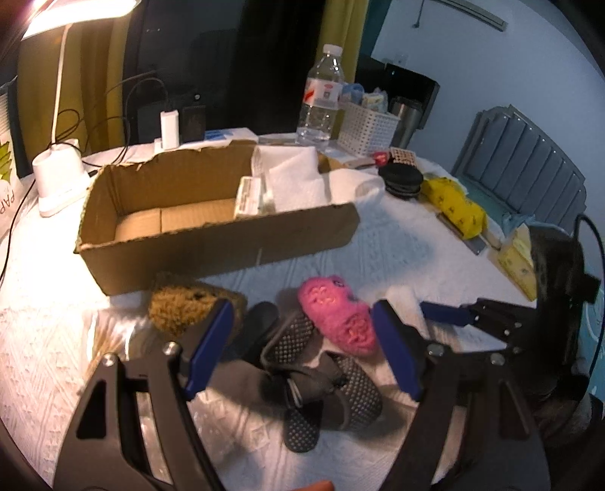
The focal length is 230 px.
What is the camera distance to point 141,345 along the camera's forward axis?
0.112m

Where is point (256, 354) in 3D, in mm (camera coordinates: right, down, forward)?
(-30, 76, 145)

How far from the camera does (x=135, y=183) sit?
198 millimetres

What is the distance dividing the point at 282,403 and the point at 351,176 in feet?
0.694

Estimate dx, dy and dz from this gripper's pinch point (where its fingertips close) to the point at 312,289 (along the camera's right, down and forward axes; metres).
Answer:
(0.009, 0.000, 0.044)

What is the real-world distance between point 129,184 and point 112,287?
0.118 m

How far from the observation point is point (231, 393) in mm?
120

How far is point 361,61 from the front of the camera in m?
1.152

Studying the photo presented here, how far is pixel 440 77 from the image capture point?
132.4 cm

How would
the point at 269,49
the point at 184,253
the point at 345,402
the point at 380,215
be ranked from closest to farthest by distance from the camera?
the point at 345,402 < the point at 184,253 < the point at 380,215 < the point at 269,49

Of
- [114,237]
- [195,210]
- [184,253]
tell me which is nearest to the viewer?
[184,253]

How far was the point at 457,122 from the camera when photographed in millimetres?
1465

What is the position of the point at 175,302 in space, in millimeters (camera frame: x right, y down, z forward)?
(-76, 36, 123)

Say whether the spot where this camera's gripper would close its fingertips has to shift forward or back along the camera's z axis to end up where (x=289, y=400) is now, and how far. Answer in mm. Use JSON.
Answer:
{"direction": "back", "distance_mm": 21}

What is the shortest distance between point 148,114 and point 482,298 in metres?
0.913

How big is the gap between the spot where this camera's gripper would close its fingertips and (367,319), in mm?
61

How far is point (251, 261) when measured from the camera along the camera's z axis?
200mm

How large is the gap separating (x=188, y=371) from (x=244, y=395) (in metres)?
0.069

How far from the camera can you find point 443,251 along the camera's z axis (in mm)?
295

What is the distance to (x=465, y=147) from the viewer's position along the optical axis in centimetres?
152.4

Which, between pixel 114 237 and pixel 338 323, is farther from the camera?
pixel 114 237

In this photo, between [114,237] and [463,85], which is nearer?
[114,237]

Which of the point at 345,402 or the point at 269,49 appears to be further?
the point at 269,49

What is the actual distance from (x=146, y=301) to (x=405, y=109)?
24.35 inches

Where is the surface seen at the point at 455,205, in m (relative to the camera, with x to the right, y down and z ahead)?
(0.271, -0.068, 0.339)

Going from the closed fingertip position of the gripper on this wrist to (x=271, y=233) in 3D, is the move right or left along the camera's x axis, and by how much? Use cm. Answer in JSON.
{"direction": "left", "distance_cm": 2.2}
